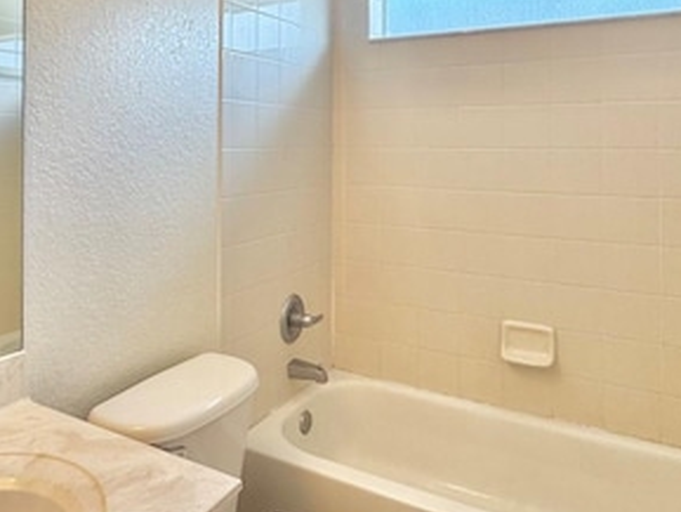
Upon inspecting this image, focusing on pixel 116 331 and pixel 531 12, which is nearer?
pixel 116 331

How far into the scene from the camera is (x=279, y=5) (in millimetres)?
2003

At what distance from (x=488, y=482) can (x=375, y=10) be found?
5.83ft

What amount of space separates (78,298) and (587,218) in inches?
65.9

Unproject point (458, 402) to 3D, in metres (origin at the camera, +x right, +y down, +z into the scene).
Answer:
(0.39, 0.49, 2.43)

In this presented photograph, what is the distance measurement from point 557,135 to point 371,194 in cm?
71

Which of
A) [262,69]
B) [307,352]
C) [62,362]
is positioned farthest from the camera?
[307,352]

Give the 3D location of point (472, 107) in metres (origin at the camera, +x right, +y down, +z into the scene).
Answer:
(0.47, -0.57, 2.28)

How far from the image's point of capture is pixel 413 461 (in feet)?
8.04

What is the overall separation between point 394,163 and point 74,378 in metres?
1.48

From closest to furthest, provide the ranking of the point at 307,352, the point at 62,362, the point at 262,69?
the point at 62,362, the point at 262,69, the point at 307,352

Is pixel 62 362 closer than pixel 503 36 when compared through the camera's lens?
Yes

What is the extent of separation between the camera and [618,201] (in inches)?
85.1

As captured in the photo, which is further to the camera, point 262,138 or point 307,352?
point 307,352

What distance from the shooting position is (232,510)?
1.62 metres

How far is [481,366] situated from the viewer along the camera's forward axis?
2.42 meters

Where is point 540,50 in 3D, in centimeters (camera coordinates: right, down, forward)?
(68, -74, 215)

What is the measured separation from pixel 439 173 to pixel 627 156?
607mm

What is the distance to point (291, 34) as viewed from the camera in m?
2.10

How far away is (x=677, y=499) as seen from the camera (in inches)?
85.9

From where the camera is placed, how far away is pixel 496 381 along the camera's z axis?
2.42m

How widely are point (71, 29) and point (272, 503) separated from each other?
1.46 metres

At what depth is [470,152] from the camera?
2.31 meters
